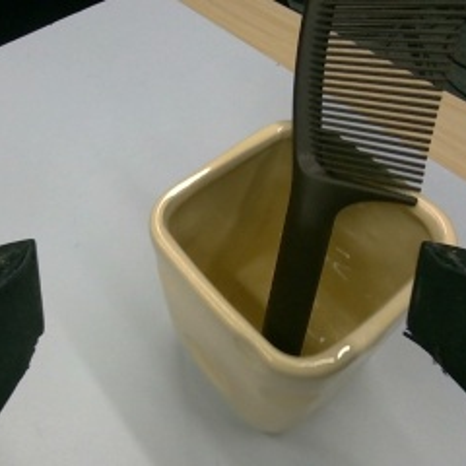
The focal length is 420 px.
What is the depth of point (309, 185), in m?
0.152
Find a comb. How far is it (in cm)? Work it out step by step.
Pixel: (364, 92)
Edges: (293, 154), (420, 188)
Size in the image = sqrt((420 - 293)**2 + (188 - 154)**2) = 131 px
True size ~ 4.5 cm
Depth = focal length * true size / size in the image = 420 * 4.5 / 131 = 14.4 cm
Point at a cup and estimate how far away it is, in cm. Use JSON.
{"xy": [230, 342], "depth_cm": 12.8}
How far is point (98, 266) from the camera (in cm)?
26.3
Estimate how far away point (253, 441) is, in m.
0.202
